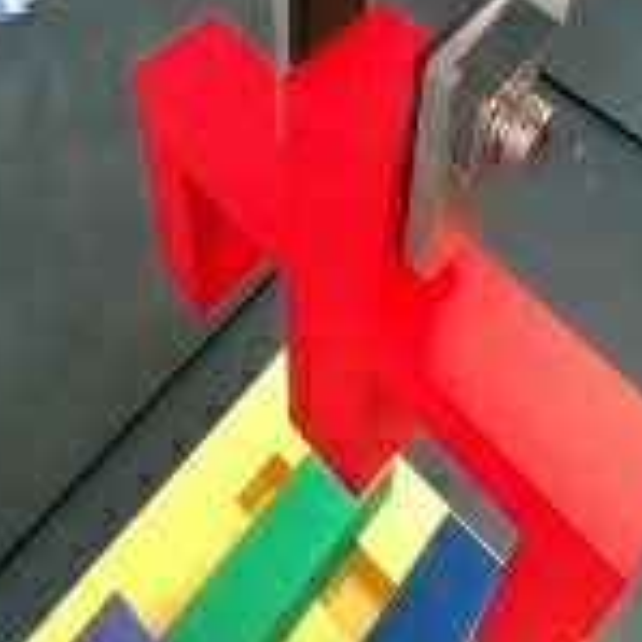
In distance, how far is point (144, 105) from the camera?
195 millimetres

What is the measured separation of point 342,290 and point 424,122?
0.05m

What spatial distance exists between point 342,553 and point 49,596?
0.620 feet

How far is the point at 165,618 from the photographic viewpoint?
356 mm

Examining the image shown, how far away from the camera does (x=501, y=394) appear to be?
14.4 cm

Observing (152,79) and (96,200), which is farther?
(96,200)

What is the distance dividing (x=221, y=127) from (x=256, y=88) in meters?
0.01

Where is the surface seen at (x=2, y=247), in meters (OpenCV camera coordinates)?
(-0.198, -0.034, 0.421)

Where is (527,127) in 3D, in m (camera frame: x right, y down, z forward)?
(0.033, -0.023, 0.108)

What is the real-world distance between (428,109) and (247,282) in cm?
40.9

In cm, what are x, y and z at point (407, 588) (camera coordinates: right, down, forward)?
(4.3, 9.9, 33.3)

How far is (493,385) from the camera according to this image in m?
0.14

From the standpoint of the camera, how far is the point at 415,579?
335mm

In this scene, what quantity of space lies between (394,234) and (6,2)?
0.56 metres

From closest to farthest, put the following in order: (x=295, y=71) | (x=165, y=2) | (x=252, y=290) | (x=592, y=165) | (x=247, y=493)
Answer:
(x=295, y=71) < (x=247, y=493) < (x=165, y=2) < (x=252, y=290) < (x=592, y=165)

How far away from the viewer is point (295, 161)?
14.9 centimetres

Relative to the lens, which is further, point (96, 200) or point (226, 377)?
point (226, 377)

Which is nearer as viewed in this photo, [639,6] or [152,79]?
[152,79]

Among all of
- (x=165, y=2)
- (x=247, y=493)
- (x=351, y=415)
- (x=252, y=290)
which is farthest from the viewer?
(x=252, y=290)

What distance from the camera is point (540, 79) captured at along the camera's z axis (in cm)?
64.3

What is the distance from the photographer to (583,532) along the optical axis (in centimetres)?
13.0

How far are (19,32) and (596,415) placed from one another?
40.6cm

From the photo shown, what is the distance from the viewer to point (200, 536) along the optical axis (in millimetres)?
376
